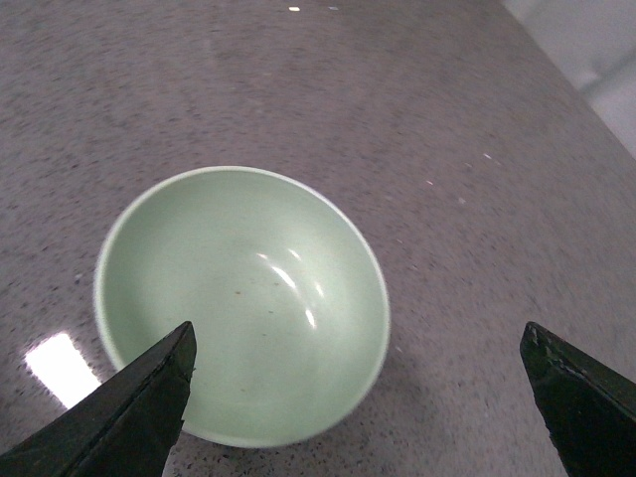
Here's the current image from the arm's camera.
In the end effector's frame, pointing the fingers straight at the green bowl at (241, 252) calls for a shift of 5 centimetres left and 5 centimetres down.
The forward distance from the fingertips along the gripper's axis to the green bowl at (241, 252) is 13 centimetres.
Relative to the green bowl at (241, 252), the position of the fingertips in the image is lower.
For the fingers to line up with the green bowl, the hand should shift 5 centimetres left.
